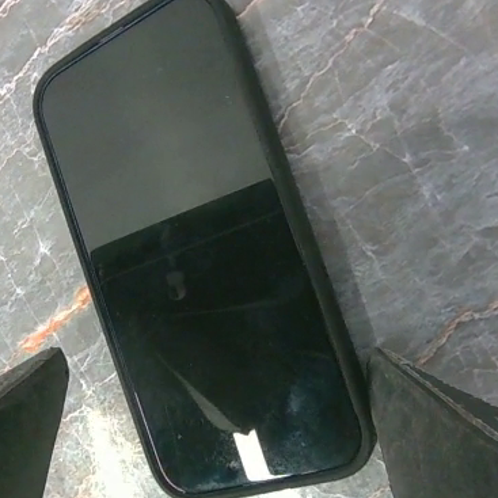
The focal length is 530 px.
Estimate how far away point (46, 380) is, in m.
0.133
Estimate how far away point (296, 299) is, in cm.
15.1
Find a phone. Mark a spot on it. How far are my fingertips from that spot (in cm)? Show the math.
Where the fingertips would meet: pixel (216, 363), depth: about 14.9 cm
Phone: pixel (239, 369), depth: about 16.0 cm
Ahead = object depth - fingertip depth = 16.0 - 14.9 = 1.1 cm
Right of the fingertips: about 0.7 cm
Down from the fingertips: about 0.4 cm
Straight-line distance = sqrt(ahead^2 + right^2 + down^2) = sqrt(1.1^2 + 0.7^2 + 0.4^2) = 1.4 cm
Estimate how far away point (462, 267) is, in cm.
14.2
